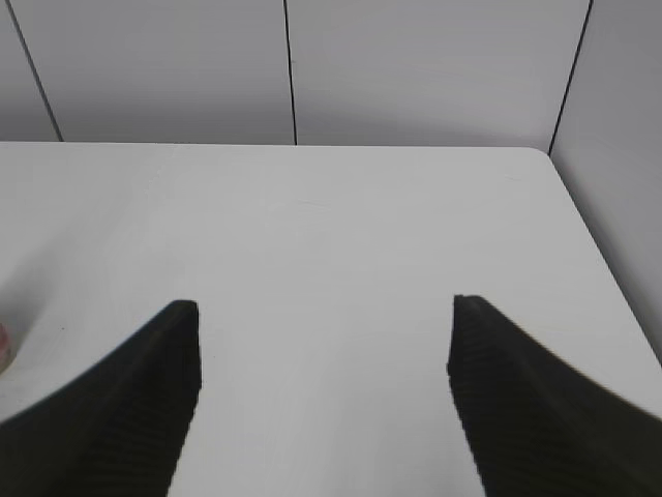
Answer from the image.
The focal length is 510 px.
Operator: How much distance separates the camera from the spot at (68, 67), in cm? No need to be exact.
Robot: 75 cm
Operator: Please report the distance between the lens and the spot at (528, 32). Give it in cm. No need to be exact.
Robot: 67 cm
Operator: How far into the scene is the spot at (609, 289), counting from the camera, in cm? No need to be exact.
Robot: 52 cm
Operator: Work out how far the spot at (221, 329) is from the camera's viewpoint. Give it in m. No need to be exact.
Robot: 0.49 m
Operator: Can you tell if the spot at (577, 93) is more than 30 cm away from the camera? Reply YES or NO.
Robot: YES
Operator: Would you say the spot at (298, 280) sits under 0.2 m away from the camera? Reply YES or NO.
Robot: NO
